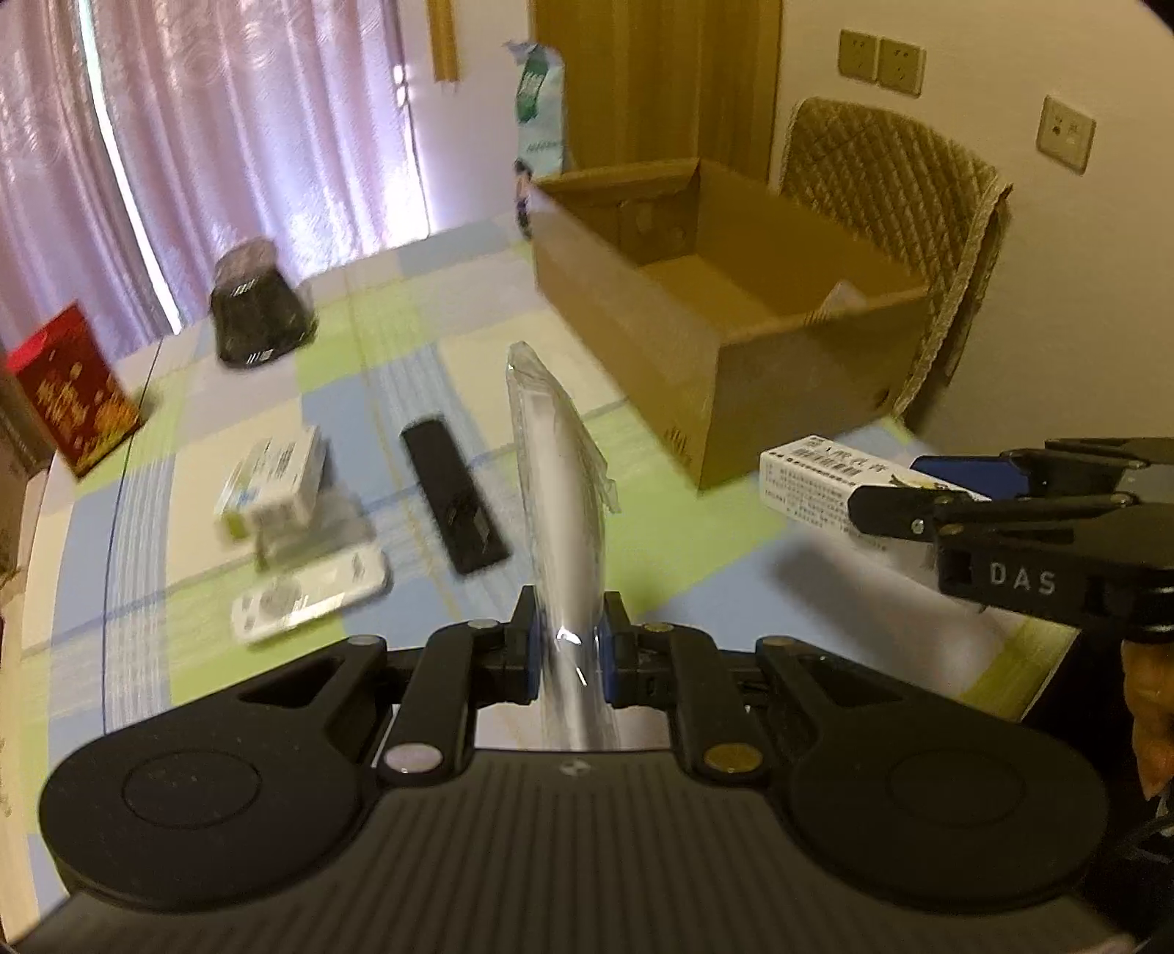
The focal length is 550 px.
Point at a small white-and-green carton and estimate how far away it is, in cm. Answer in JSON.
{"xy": [271, 478], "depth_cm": 33.9}
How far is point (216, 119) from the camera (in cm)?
96.4
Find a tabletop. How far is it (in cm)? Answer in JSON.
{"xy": [412, 366], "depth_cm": 49.9}
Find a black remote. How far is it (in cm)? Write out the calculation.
Pixel: (456, 495)
Opposite edges: (428, 506), (475, 483)
Apparent size = √((475 - 428)² + (506 - 483)²) = 52 px
Physical size ≈ 3.7 cm
Depth = focal length · physical size / apparent size = 550 · 3.7 / 52 = 39.1 cm
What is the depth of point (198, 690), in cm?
27.6
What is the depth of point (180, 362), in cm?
53.9
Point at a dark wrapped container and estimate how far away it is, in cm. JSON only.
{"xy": [261, 309], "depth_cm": 49.9}
